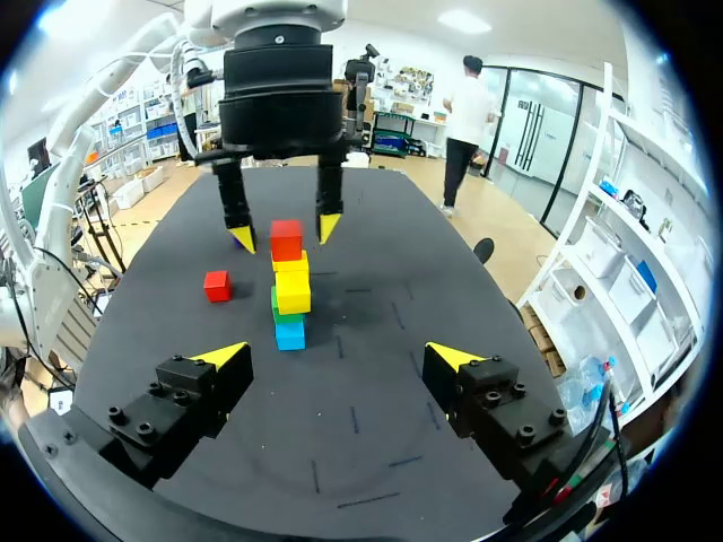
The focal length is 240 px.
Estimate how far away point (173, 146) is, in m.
3.105
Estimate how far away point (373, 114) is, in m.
3.426
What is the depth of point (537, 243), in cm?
207.9
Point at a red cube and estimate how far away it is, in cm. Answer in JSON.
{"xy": [285, 236], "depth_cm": 21.7}
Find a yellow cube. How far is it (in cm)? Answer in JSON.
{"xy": [292, 282], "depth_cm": 21.6}
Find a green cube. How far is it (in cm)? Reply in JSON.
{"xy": [279, 318], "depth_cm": 23.9}
